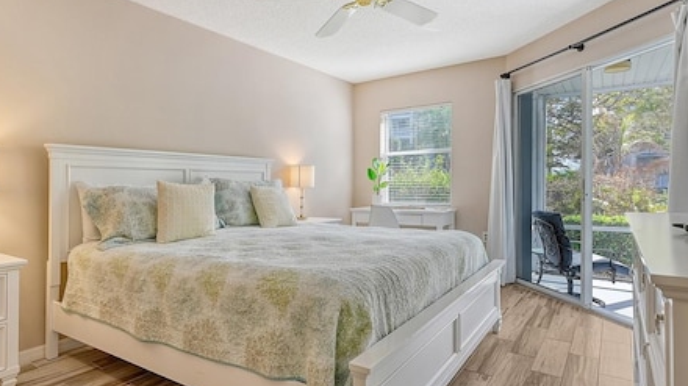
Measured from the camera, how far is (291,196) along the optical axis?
16.2ft

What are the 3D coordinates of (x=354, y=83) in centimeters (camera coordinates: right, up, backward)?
(11, 157, -595)

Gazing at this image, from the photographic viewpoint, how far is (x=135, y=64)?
314 cm

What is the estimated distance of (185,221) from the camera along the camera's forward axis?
273 cm

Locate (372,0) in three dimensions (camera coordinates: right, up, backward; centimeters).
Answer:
(17, 122, -263)

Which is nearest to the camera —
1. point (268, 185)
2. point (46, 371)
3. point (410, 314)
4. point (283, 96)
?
point (410, 314)

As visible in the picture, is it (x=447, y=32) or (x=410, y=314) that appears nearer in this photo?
(x=410, y=314)

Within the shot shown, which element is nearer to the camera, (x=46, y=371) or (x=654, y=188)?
(x=46, y=371)

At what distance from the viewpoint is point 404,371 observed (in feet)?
5.96

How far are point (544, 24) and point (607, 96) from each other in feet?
3.13

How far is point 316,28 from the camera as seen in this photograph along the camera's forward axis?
151 inches

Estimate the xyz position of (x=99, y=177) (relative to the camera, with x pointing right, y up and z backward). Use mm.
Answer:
(-1768, 113, -2821)

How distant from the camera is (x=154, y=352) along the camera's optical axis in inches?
82.4

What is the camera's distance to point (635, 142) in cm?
421

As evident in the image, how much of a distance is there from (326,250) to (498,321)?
1.66 metres

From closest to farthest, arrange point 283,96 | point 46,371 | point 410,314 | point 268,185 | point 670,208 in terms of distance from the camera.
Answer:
point 410,314
point 46,371
point 670,208
point 268,185
point 283,96

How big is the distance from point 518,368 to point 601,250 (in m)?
2.10

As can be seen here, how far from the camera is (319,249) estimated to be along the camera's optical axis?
2418mm

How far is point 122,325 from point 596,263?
13.1 feet

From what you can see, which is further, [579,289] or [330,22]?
[579,289]

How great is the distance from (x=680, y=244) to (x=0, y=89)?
340cm

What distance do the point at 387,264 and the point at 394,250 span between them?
329 millimetres

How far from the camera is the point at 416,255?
2.29 meters
